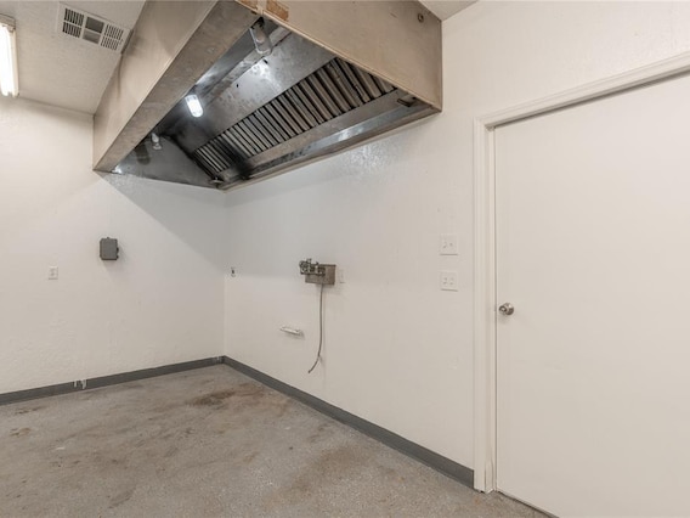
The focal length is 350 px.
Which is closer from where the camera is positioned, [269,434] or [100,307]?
[269,434]

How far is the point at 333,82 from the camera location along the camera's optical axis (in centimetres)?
227

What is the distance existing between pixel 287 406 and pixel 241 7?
2.77 m

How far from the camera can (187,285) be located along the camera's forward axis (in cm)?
412

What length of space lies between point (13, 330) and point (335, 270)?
292 centimetres

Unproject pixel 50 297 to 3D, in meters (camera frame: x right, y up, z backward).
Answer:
(-2.74, -0.36, -3.32)

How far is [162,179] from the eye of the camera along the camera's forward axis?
12.8 ft

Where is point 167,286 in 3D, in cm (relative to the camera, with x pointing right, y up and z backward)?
(-199, -31, -397)

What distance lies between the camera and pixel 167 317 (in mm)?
3960

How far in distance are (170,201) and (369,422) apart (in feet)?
10.5

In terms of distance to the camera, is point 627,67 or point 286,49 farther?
point 286,49

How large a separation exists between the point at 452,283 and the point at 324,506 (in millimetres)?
1333

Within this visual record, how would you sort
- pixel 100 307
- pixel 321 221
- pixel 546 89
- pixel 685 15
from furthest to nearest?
pixel 100 307 > pixel 321 221 > pixel 546 89 > pixel 685 15

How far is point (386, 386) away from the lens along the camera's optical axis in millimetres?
2385

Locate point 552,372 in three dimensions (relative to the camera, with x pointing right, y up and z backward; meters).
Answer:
(1.00, -0.55, -1.69)

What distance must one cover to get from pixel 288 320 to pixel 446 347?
5.52ft

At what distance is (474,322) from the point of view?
1901 mm

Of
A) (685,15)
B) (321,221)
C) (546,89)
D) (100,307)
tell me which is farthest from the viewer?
(100,307)

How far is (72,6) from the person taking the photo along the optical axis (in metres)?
2.09

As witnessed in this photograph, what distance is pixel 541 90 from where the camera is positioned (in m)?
1.70

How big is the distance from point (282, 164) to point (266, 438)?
7.37ft

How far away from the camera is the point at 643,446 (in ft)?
4.71

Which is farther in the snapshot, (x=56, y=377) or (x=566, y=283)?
(x=56, y=377)
